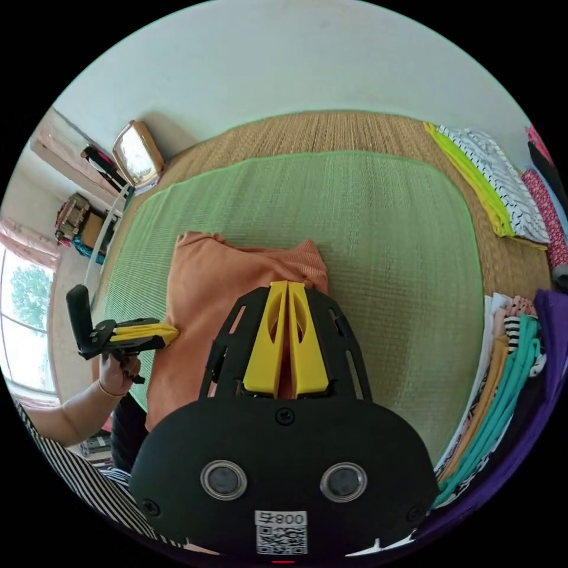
How far is the spot at [302, 182] from me, looking through this camera? Report lengths in cm. Round it.
Its depth is about 30 centimeters.
How far off is the spot at [277, 164] from the spot at [433, 309]? Report lengths in cm. Round it.
I'd say 43 centimeters.
Tell me how far into the scene the spot at [433, 309] sits, measured from the camera. Report lengths in cm. Round it.
Depth: 18 centimeters.
